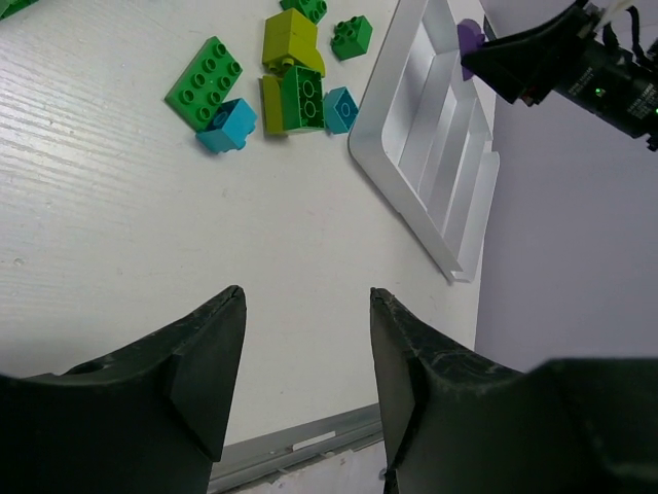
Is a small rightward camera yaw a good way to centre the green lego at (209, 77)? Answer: no
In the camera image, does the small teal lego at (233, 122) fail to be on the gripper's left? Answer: no
